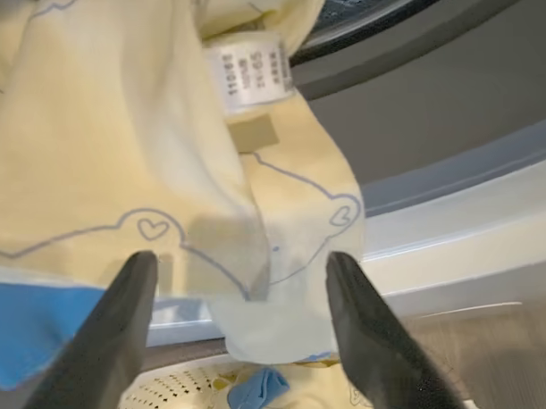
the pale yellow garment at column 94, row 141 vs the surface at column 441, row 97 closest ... pale yellow garment at column 94, row 141
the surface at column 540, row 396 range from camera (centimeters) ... 46.5
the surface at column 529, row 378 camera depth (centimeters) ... 47.1
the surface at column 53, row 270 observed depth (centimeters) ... 11.3
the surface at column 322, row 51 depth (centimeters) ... 19.6
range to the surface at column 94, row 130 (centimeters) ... 12.6
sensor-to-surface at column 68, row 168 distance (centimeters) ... 12.2
